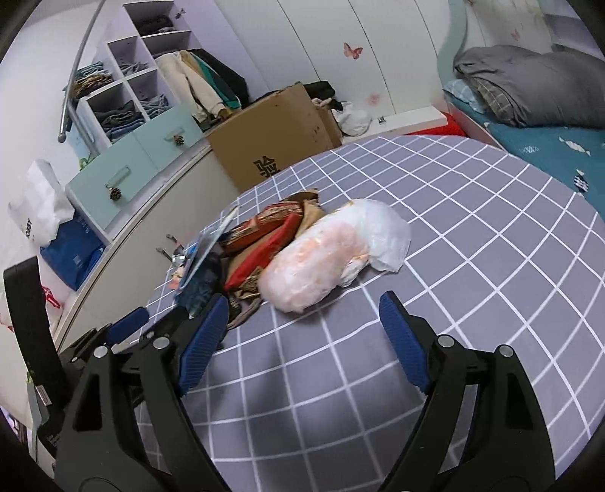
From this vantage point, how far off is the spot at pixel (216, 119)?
The spot at pixel (216, 119) sits about 45.4 in away.
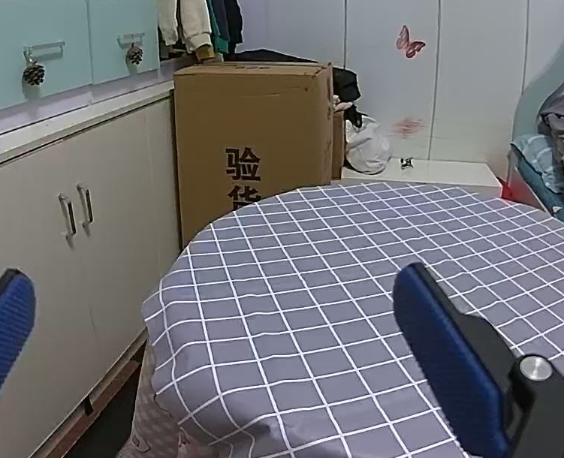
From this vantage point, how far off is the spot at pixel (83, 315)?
The spot at pixel (83, 315) sits about 41.6 in away.
